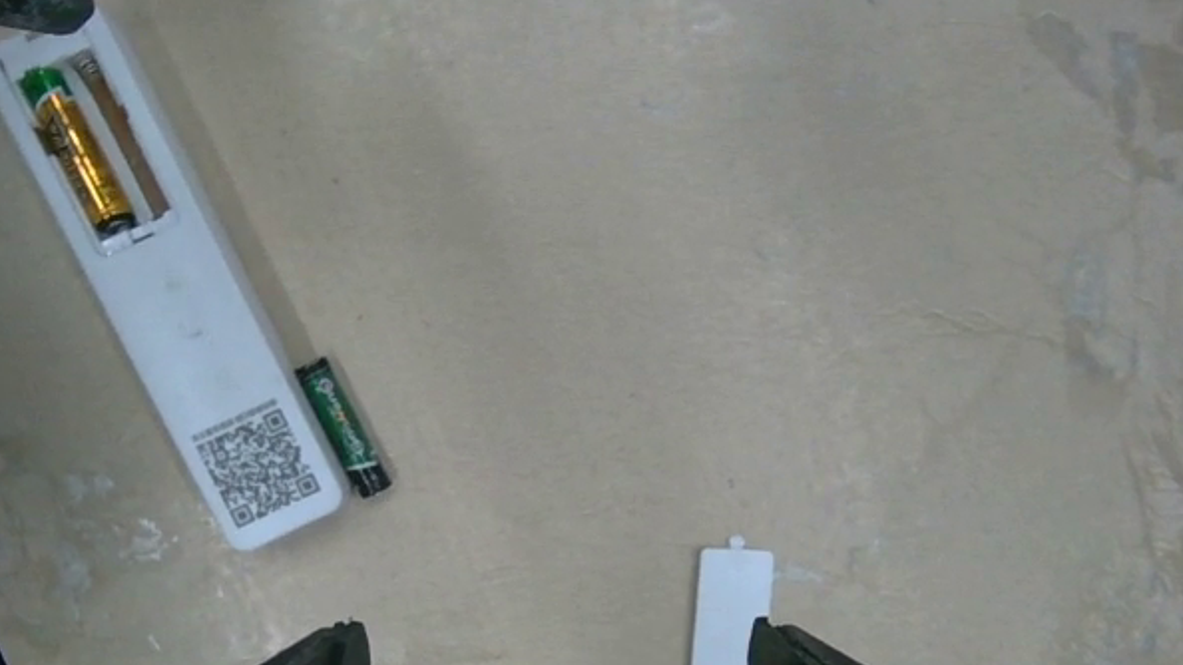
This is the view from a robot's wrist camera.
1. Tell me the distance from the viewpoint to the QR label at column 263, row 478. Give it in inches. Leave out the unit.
9.3
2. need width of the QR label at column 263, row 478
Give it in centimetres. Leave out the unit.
2.5
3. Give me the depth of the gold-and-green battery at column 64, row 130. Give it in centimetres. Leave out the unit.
22.5
